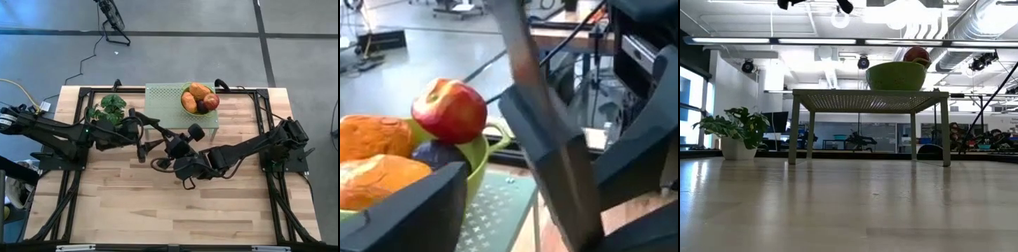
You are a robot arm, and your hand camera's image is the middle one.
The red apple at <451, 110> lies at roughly 33.0 cm from the camera.
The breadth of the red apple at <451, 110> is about 6.4 cm.
